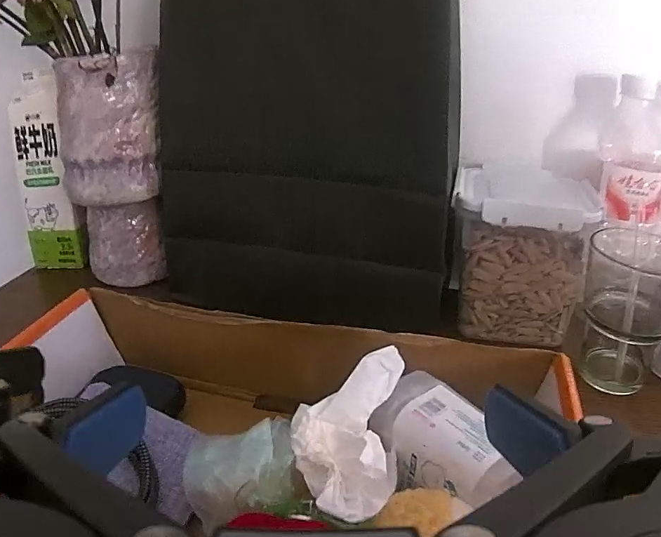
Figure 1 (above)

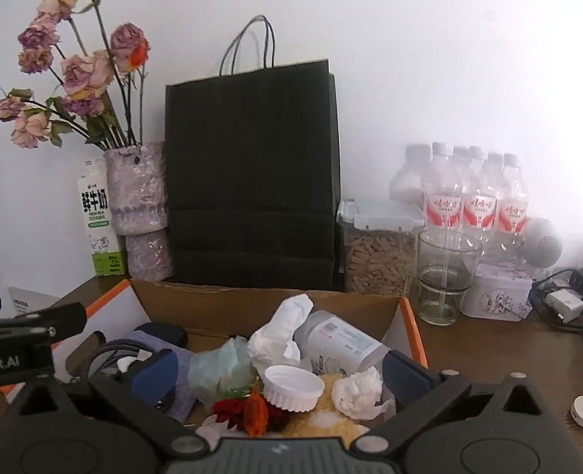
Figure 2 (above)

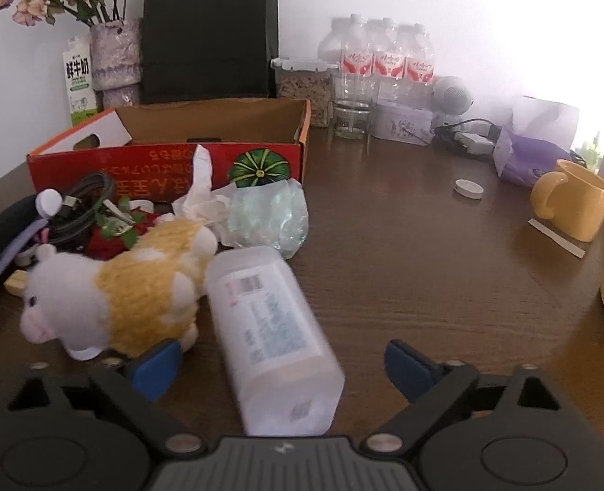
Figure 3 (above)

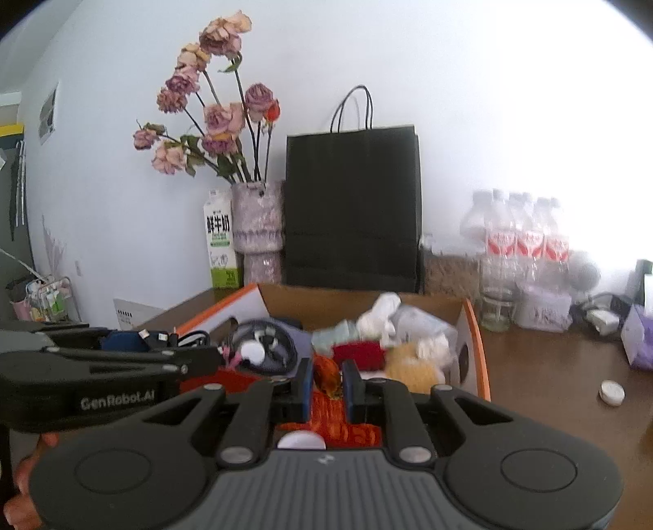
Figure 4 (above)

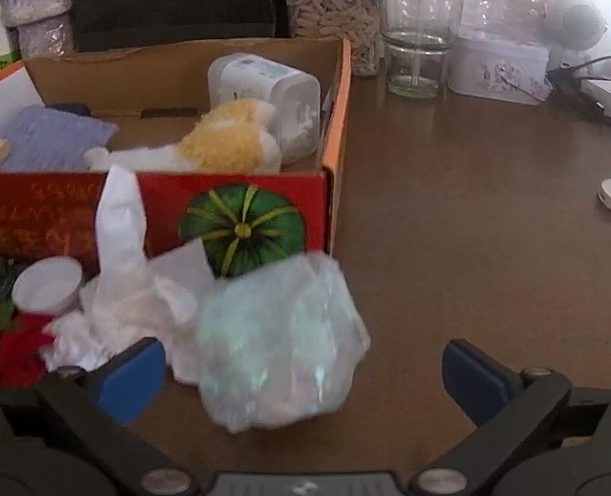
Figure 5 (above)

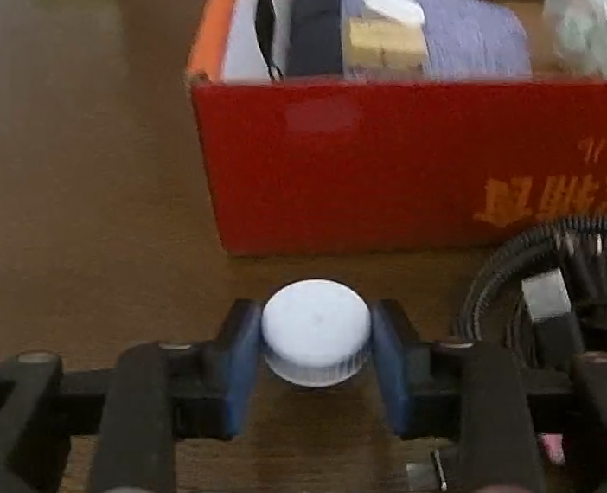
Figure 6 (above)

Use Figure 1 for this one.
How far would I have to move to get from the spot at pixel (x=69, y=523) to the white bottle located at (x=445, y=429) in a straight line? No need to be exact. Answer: 21 cm
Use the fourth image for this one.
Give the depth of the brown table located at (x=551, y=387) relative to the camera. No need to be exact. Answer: 29 cm
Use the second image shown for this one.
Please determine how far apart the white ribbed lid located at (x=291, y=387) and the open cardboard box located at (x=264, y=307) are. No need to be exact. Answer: 15 cm
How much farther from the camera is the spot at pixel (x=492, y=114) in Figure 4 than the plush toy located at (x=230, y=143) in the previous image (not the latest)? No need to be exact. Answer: 21 cm
